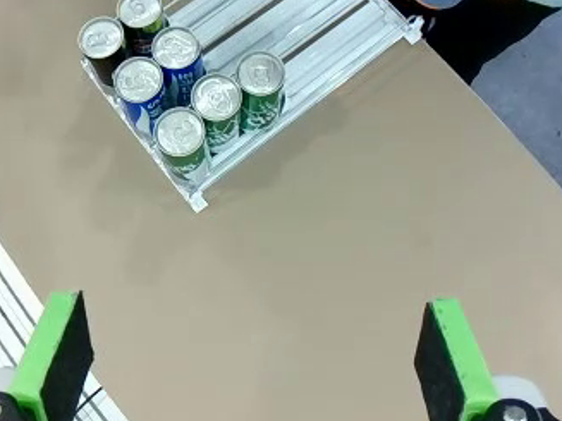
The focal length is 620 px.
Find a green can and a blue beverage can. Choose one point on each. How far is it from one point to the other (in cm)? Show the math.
Green can: at (181, 131), depth: about 61.8 cm
Blue beverage can: at (138, 79), depth: about 63.4 cm
Gap across the image: about 7.1 cm
Depth gap = 63.4 - 61.8 = 1.6 cm
Total distance = sqrt(gap across the image^2 + depth gap^2) = sqrt(7.1^2 + 1.6^2) = 7.3 cm
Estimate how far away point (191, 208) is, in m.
0.736
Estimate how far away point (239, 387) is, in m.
0.671
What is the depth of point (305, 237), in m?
0.723
